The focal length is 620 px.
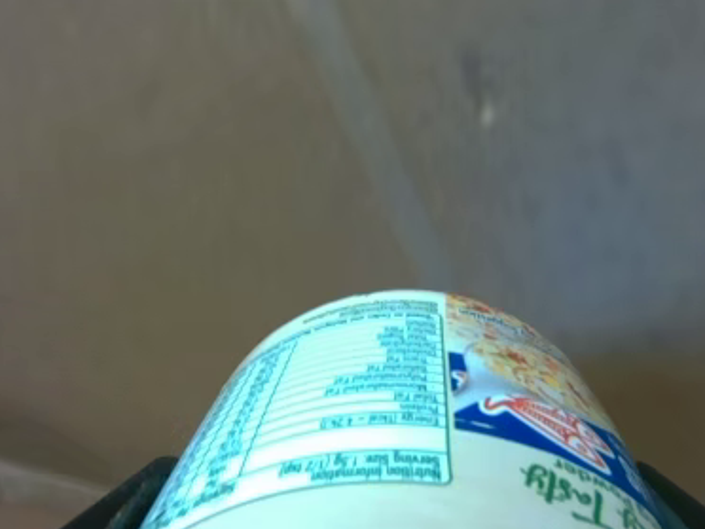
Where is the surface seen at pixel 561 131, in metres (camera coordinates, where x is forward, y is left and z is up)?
(0.163, -0.057, 0.036)

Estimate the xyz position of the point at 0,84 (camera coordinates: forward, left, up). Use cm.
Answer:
(25.1, 13.6, 7.0)

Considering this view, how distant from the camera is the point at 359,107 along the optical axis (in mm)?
186

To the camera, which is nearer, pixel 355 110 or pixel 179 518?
pixel 179 518

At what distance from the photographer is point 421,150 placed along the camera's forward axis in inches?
7.31

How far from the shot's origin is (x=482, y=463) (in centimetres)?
6.2

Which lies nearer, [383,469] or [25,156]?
[383,469]

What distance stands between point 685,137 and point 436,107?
67mm

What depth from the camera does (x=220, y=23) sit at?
18.9 cm

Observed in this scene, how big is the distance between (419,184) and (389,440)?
0.137 metres

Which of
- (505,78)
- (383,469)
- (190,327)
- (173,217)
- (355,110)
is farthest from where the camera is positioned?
(190,327)

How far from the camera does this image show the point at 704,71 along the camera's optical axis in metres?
0.140

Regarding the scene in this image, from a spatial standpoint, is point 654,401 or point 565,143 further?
point 654,401

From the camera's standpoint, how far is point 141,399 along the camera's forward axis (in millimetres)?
365

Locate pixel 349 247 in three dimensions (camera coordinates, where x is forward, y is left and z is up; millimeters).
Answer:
(222, 0, 6)

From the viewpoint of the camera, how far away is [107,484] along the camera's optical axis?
1.573 feet

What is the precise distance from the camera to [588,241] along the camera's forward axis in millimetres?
180

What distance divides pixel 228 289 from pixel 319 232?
2.48 inches

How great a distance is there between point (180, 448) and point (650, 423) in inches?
11.13

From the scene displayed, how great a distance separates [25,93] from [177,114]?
72mm

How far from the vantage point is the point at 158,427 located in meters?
0.380

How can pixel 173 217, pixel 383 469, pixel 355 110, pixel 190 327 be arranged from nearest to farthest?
pixel 383 469
pixel 355 110
pixel 173 217
pixel 190 327

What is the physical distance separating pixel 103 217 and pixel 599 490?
253 millimetres
